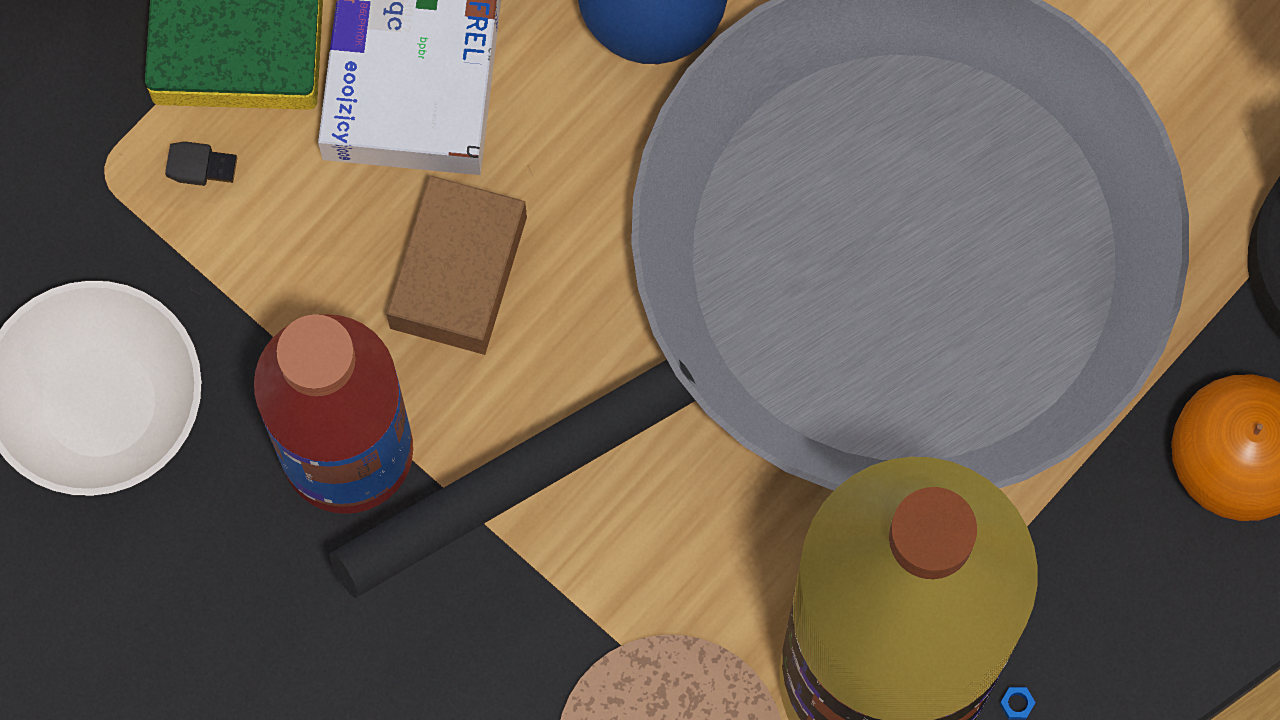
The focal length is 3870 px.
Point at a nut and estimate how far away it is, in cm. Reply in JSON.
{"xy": [1012, 713], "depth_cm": 164.8}
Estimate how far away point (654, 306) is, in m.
1.655
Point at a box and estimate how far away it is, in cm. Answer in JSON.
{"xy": [457, 265], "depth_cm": 167.6}
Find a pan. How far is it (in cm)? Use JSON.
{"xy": [877, 255], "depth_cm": 170.0}
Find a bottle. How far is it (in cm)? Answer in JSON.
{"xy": [334, 412], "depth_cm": 154.3}
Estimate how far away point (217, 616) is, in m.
1.666
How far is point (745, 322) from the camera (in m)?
1.693
